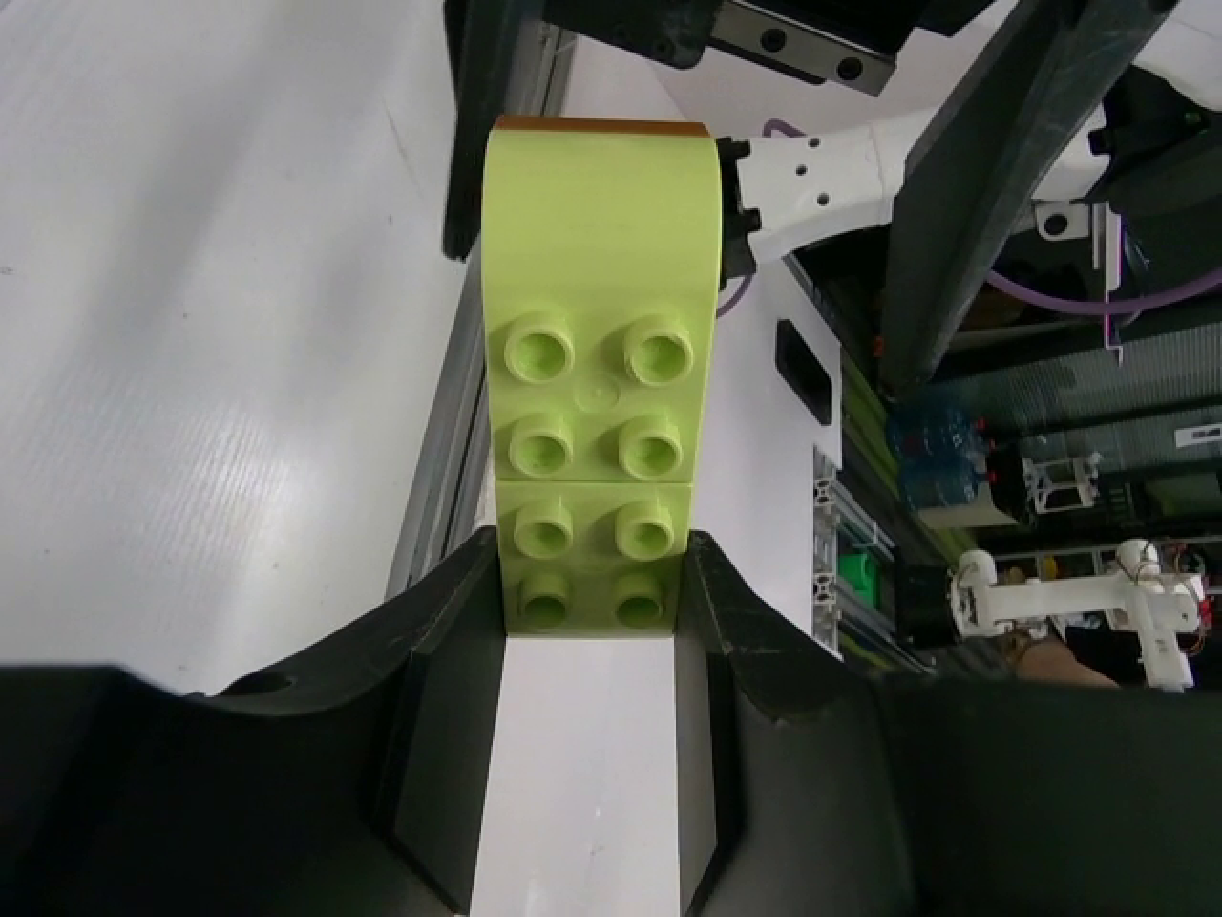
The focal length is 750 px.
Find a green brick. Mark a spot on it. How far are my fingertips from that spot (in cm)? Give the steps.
Where the fingertips would meet: pixel (580, 549), depth ≈ 14.9 cm
Green brick: pixel (600, 209), depth ≈ 10.0 cm
Ahead = object depth − fingertip depth = 10.0 − 14.9 = -4.9 cm
Right of the fingertips ≈ 0.5 cm
Down from the fingertips ≈ -5.1 cm
Total distance = √(ahead² + right² + down²) = √((-4.9)² + 0.5² + (-5.1)²) = 7.1 cm
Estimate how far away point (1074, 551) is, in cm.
554.5
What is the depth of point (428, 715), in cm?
8.1
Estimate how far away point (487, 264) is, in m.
0.101
